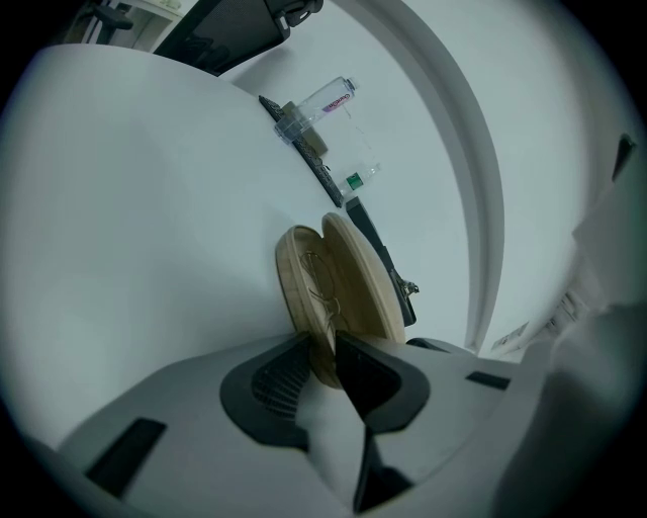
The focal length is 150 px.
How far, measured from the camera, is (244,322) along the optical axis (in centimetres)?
8.9

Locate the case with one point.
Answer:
(339, 283)

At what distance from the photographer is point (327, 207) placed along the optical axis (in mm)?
381

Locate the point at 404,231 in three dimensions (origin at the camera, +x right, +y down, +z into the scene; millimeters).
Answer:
(445, -150, 770)

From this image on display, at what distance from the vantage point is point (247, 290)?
0.102 meters

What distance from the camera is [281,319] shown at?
127mm

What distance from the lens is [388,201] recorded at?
2.311ft

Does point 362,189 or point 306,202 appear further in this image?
point 362,189

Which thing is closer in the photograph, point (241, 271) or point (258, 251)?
point (241, 271)

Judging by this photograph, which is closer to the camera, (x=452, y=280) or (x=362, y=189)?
(x=362, y=189)

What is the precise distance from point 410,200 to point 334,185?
0.433m

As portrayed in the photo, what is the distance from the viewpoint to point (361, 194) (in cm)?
70.8

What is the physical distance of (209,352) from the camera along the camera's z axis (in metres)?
0.063

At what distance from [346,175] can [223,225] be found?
697mm

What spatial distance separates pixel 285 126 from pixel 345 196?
430mm

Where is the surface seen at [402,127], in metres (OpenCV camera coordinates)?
(0.351, -0.578, 0.507)

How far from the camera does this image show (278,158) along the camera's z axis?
0.253 meters

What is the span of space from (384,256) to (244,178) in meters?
0.426
